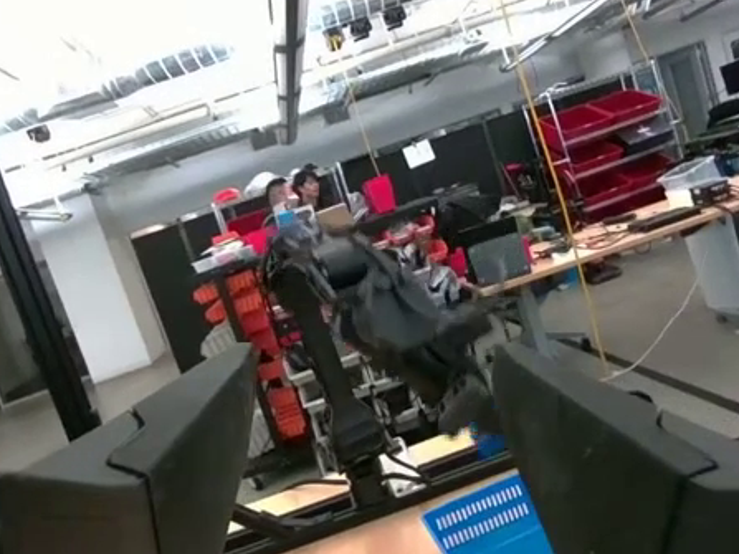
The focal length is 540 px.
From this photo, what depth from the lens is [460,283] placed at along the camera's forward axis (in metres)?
2.484

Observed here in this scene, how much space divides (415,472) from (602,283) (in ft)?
13.847

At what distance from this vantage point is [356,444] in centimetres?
78.4

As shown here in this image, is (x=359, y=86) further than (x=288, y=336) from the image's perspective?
Yes

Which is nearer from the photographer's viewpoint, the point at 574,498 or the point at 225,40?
the point at 574,498

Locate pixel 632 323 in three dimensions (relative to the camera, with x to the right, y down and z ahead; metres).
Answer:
(1.686, 0.298, 3.594)

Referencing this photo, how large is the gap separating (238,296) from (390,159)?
2.594 m

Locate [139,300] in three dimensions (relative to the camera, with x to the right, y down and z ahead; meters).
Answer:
(-2.209, 0.221, 4.919)

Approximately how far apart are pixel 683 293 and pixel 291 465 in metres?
2.894

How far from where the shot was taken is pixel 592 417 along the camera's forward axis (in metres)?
0.076

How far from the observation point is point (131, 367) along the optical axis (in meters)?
4.907

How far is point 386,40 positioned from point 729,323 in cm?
332.5

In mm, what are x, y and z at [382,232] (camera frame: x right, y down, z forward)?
(53, -202, 2420)

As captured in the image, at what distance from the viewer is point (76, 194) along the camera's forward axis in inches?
190.90

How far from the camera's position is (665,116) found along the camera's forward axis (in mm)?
4932

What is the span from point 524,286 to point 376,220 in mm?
881

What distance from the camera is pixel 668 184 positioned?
285.6 cm

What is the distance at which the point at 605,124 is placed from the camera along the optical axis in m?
4.921

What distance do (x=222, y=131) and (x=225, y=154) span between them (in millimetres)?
246

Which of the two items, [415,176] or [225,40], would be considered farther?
[415,176]

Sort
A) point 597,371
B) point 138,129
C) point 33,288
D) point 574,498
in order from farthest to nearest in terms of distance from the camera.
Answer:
point 138,129
point 597,371
point 33,288
point 574,498

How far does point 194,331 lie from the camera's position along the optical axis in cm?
458.3

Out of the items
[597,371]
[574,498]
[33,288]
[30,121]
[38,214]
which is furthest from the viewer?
[38,214]
